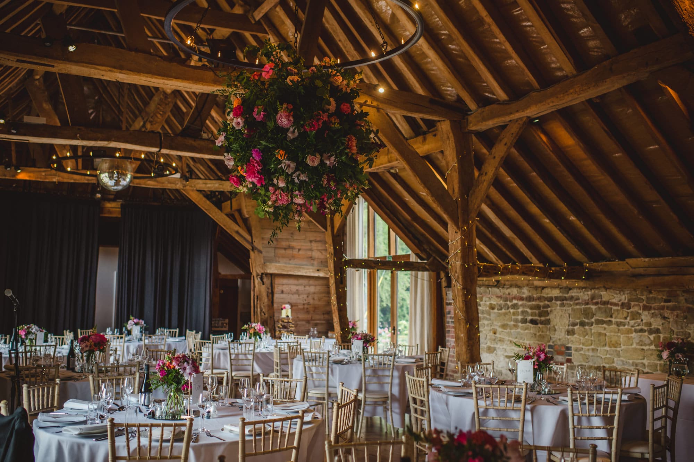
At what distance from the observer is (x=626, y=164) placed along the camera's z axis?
6.21 meters

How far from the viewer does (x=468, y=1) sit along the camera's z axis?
555cm

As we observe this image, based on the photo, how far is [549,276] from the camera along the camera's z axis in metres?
8.14

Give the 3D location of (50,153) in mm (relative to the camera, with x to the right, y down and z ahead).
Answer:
(-6861, -1807, 12828)

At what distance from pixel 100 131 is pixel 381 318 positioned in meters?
7.90

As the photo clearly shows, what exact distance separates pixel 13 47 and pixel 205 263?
30.2 ft

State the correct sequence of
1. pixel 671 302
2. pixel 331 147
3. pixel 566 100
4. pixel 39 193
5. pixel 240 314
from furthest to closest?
pixel 240 314 > pixel 39 193 > pixel 671 302 > pixel 566 100 > pixel 331 147

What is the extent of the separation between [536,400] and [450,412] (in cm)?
72

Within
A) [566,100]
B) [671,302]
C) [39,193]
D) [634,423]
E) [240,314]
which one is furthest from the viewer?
[240,314]

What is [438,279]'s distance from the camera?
11.1 meters

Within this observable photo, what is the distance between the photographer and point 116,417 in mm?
3592

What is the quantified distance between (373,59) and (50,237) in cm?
1084

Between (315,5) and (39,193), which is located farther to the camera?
(39,193)

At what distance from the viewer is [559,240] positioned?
26.6 ft

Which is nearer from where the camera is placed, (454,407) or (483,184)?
(454,407)

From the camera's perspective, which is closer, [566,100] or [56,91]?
[566,100]

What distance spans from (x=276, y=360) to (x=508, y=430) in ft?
13.3

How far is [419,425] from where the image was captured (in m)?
6.09

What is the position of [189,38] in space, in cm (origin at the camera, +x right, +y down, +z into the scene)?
(-102, -125, 360)

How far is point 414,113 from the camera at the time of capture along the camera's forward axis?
6.29 meters

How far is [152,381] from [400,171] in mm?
6108

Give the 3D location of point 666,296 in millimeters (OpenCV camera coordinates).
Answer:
(4094, 841, 7105)

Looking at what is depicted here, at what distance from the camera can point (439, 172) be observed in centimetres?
845
